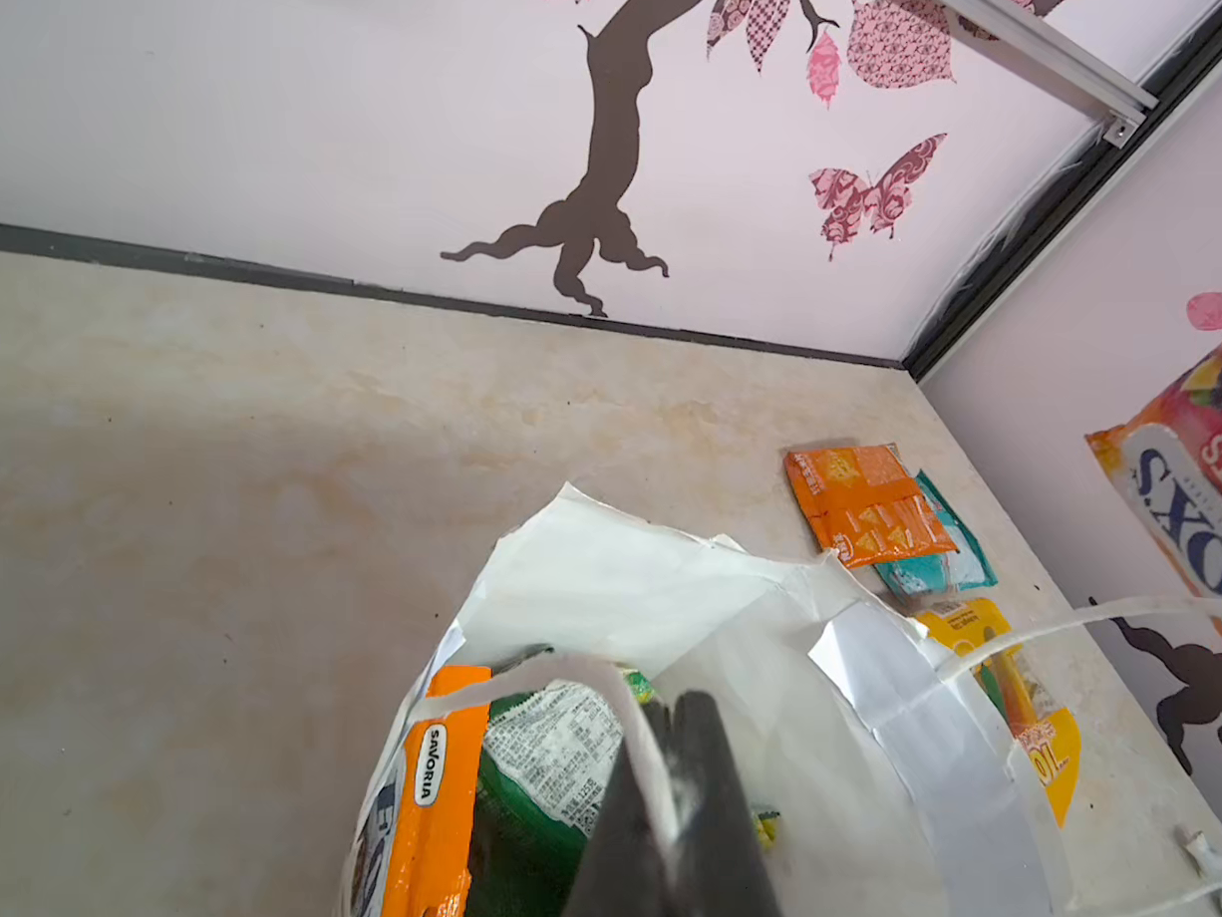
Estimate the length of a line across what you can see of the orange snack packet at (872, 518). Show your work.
True span ≈ 12.1 cm
Edge pixels: (861, 447), (879, 562)
Apparent span = sqrt((879 - 861)^2 + (562 - 447)^2) = 116 px
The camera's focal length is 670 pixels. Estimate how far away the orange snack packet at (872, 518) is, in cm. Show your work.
Distance = focal length * true span / apparent span = 670 * 12.1 / 116 = 69.9 cm
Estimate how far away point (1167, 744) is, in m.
0.76
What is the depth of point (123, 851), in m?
0.30
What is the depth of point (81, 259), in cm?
49.9
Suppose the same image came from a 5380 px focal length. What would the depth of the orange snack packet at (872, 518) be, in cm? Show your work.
Distance = focal length * true span / apparent span = 5380 * 12.1 / 116 = 561.2 cm
